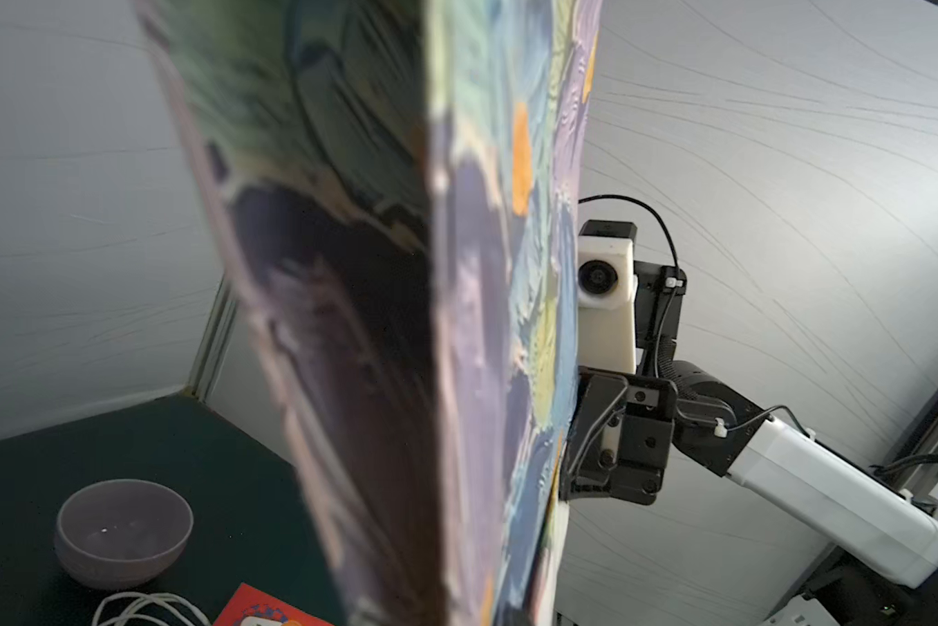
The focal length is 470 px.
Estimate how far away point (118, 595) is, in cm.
42.1
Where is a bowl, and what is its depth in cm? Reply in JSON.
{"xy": [122, 521], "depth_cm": 49.6}
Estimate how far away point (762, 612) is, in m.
0.70
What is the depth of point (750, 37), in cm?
60.9
